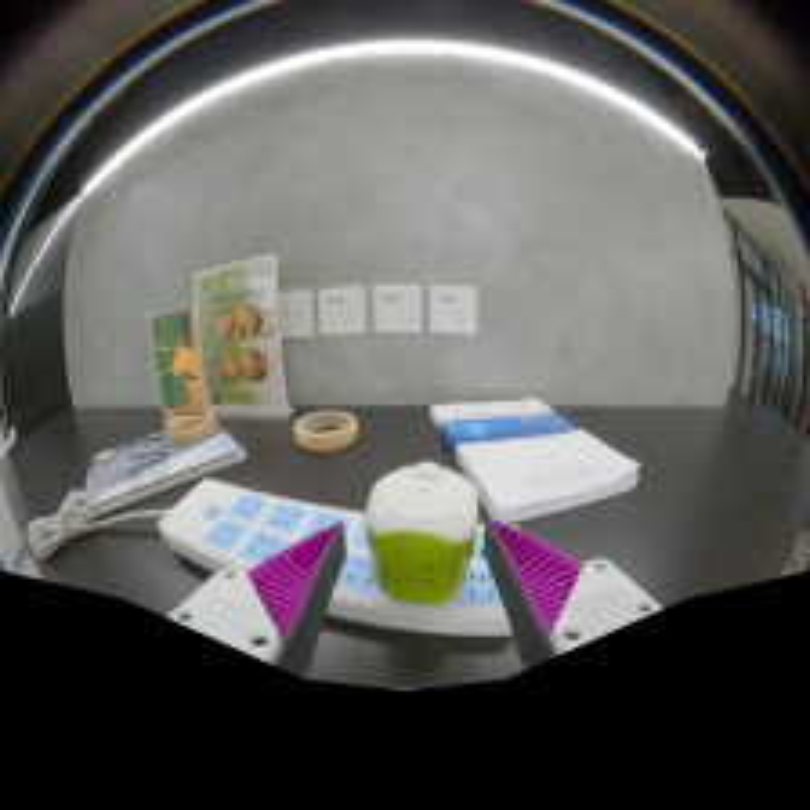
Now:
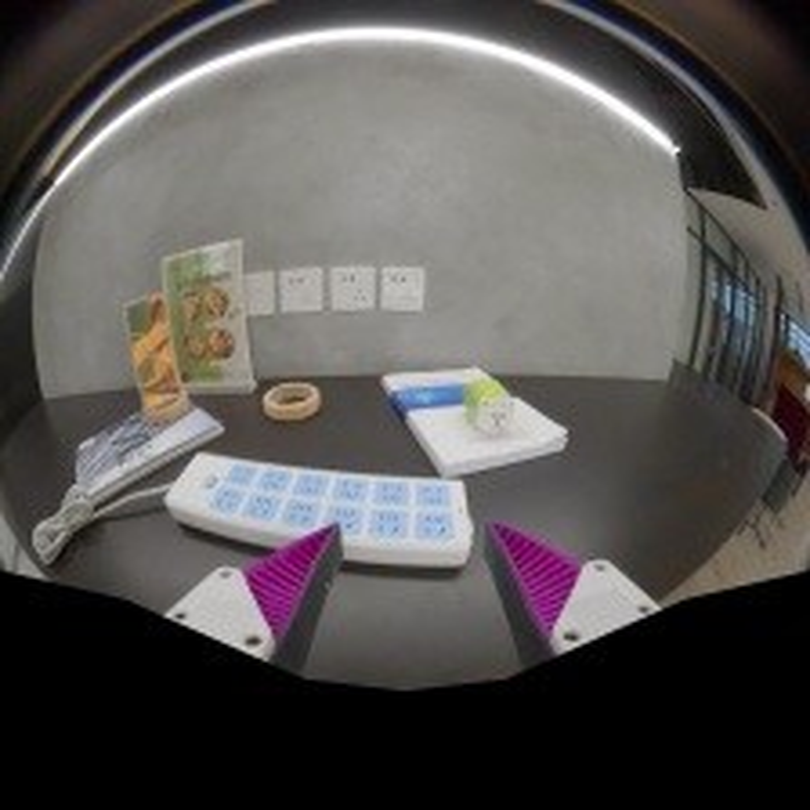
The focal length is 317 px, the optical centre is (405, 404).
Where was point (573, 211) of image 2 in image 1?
[624, 223]
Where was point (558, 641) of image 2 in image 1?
on the gripper
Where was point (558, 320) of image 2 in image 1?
[619, 343]
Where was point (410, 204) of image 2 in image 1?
[456, 217]
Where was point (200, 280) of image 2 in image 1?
[233, 297]
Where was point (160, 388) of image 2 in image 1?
[186, 408]
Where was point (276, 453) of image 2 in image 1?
[300, 486]
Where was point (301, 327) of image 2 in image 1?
[342, 351]
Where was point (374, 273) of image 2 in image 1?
[420, 291]
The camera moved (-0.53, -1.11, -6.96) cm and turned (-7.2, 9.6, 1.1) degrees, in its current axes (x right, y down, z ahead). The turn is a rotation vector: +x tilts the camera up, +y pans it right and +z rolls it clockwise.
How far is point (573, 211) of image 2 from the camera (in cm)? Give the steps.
In image 1: (624, 223)
Lens distortion: too large to triangulate
Estimated depth ~ 57.0 cm
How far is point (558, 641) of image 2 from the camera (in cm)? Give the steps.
In image 1: it moves with the camera, so can't triangulate
Estimated depth ~ 5.7 cm
